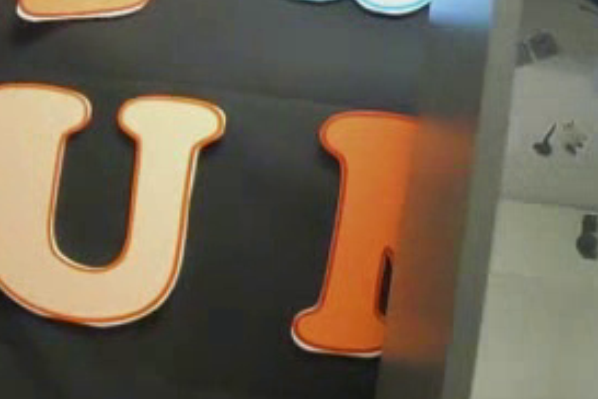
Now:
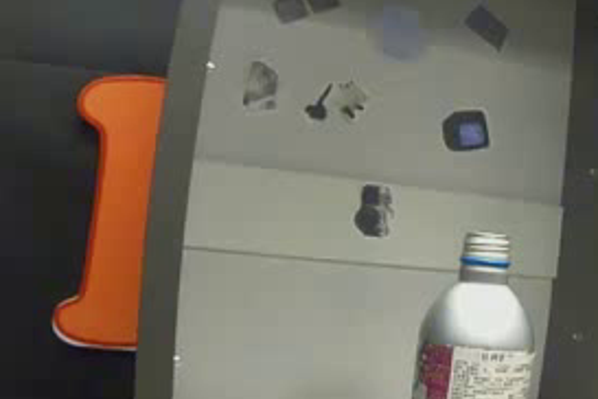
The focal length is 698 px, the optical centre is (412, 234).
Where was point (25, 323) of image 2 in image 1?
[263, 330]
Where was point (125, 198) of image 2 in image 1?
[366, 221]
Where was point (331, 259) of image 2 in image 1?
[561, 280]
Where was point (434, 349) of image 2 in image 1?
out of view
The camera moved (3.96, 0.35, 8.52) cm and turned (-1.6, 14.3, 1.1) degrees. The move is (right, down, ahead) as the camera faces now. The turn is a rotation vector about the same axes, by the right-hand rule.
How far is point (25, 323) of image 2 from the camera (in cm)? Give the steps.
In image 1: (263, 330)
Lens distortion: too large to triangulate
Depth by eye ≈ 60.9 cm
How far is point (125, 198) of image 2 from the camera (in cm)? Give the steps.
In image 1: (366, 221)
Lens distortion: too large to triangulate
Depth by eye ≈ 63.6 cm
